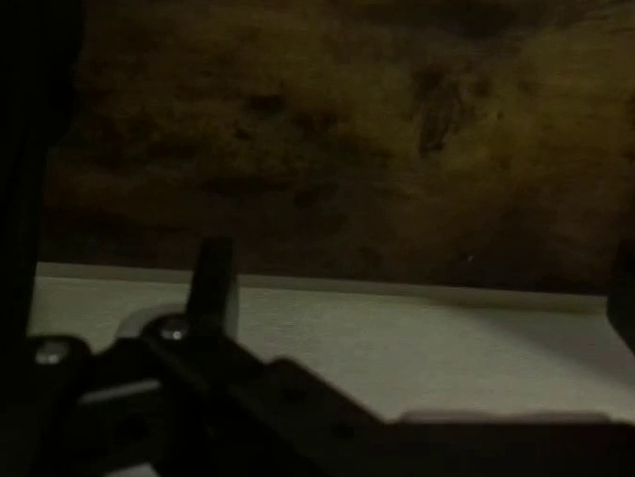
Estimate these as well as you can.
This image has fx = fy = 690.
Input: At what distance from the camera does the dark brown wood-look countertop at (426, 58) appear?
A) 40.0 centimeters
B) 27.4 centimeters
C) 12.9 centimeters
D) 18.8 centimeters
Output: A
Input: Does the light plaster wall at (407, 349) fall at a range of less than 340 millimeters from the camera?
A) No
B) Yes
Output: A
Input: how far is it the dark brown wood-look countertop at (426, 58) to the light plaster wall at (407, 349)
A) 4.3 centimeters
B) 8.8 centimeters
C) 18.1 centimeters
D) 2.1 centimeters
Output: C
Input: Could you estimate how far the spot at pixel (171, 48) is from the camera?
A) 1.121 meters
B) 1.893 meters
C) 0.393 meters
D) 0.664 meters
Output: C
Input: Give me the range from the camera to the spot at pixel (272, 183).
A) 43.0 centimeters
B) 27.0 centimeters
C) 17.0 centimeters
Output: A
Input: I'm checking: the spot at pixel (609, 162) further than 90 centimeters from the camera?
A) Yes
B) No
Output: B
